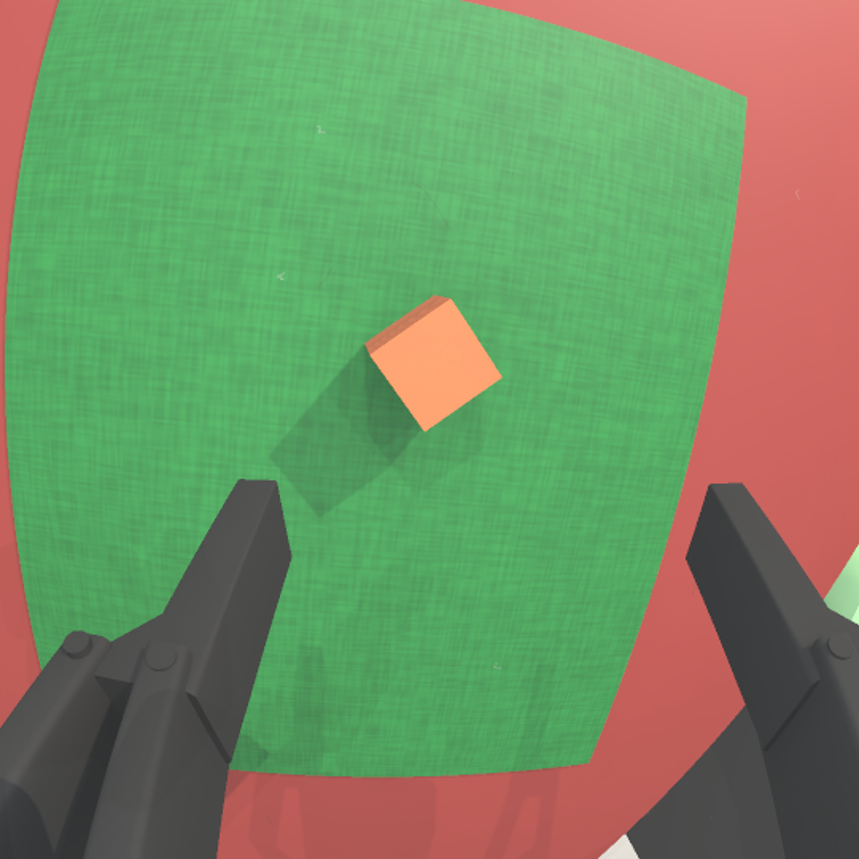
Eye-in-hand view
fingers to the cube forward along the tool axis: 6.9 cm
fingers to pixel 493,783 forward along the tool axis: 4.7 cm
fingers to pixel 51,148 forward along the tool axis: 9.2 cm
fingers to pixel 840,415 forward along the tool axis: 13.1 cm
